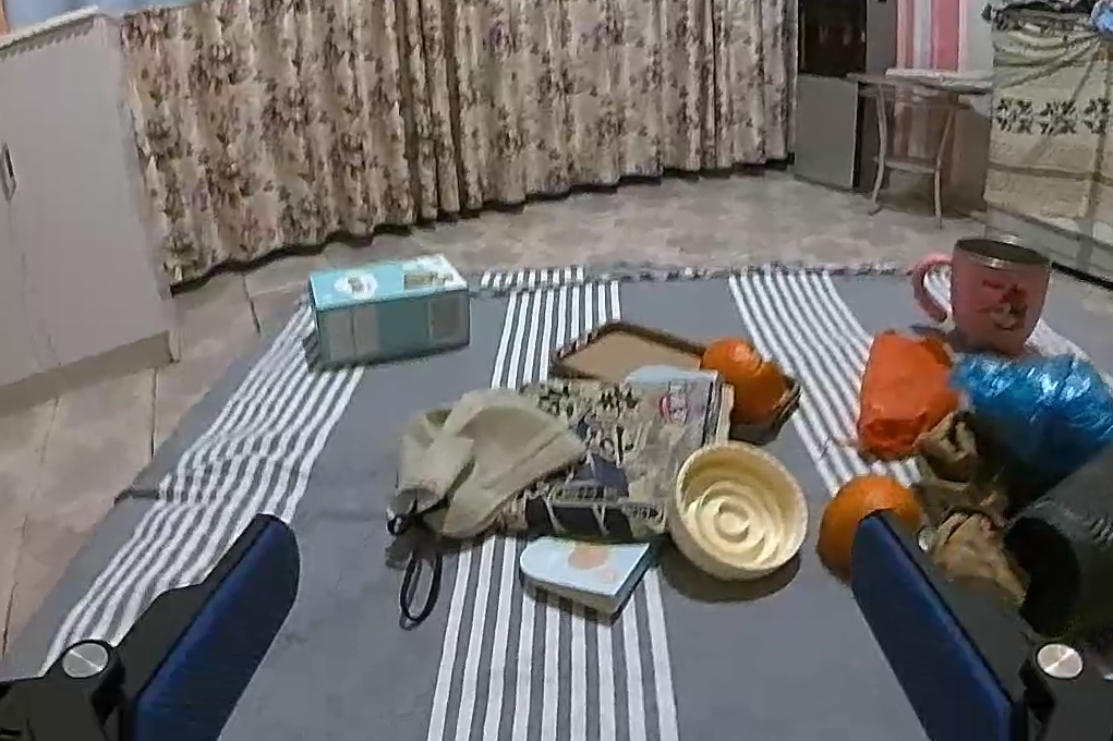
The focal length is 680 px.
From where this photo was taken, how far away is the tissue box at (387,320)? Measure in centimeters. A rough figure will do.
44 centimeters

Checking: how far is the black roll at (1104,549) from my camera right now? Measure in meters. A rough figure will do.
0.18 meters

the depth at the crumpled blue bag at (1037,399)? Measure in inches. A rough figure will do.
10 inches

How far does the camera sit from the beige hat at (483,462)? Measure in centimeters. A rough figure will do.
31 centimeters

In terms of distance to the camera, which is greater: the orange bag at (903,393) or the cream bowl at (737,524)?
the orange bag

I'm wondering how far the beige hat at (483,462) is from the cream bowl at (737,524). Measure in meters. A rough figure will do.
0.12 meters

